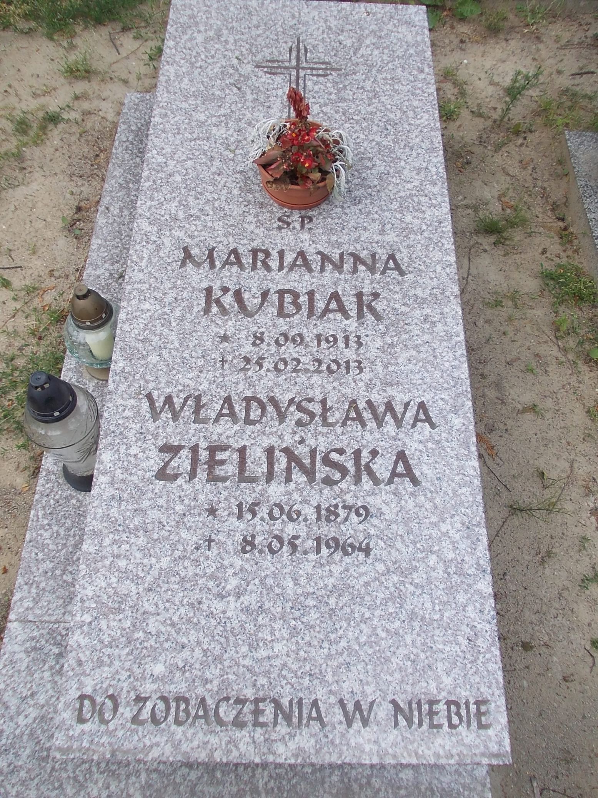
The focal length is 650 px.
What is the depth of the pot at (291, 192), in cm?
134.9
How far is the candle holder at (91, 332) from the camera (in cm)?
133.7
